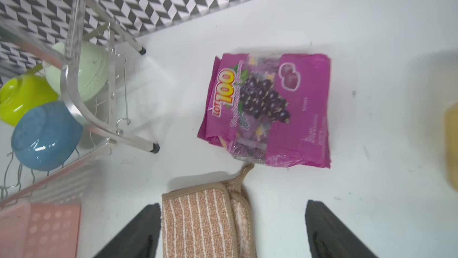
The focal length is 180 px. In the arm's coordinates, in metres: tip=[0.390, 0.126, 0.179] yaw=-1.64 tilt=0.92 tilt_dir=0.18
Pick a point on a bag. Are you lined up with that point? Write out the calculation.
Bag: at (272, 109)
Spot straight below the gripper: (260, 198)
Offset right in the picture ≈ 0.028 m
Offset up in the picture ≈ 0.093 m
Picture right, in the arm's axes = (cos(yaw), sin(yaw)) = (cos(-1.64), sin(-1.64)) = (-0.069, -0.998)
Picture up, in the arm's axes = (-sin(yaw), cos(yaw)) = (0.998, -0.069)
Move = offset right × picture right + offset up × picture up = 0.028 × (-0.069, -0.998) + 0.093 × (0.998, -0.069) = (0.091, -0.034) m
New position = tip + move = (0.390, 0.126) + (0.091, -0.034) = (0.481, 0.092) m
Distance to move = √(0.091² + (-0.034)²) = 0.097 m
Lined up (within 0.02 m)? 0.097 ≥ 0.02, so no
